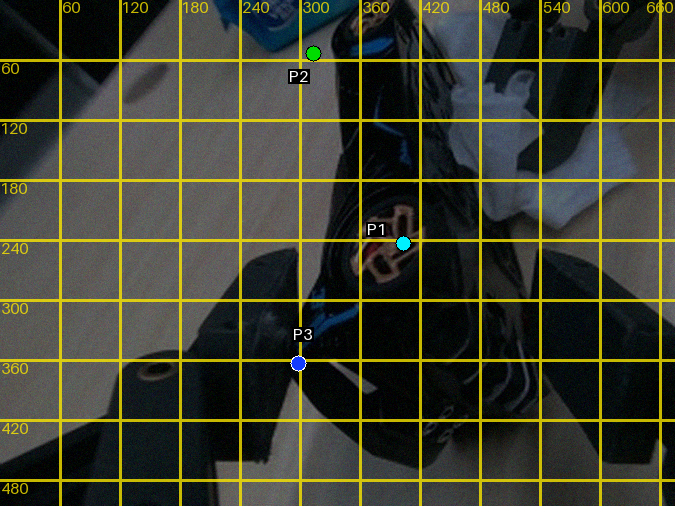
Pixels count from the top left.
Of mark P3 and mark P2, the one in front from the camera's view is mark P3.
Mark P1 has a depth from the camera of 7.5 centimeters.
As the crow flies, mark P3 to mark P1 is 2.9 centimeters.
